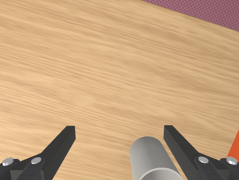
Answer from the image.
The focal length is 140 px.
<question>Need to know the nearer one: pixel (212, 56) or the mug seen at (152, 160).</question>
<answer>Checking pixel (212, 56) against the mug seen at (152, 160), the one with less depth is the mug seen at (152, 160).</answer>
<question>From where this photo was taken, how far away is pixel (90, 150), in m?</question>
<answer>Looking through the camera, pixel (90, 150) is about 0.281 metres away.</answer>
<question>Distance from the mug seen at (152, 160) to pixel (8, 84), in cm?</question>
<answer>Taking depth into account, pixel (8, 84) and the mug seen at (152, 160) are 28.2 centimetres apart.</answer>
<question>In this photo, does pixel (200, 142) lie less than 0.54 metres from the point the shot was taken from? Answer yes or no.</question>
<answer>Yes</answer>
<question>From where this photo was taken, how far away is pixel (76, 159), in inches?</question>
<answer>Along the camera's viewing axis, pixel (76, 159) is 11.1 inches out.</answer>
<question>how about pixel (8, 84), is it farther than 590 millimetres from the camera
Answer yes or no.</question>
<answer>No</answer>
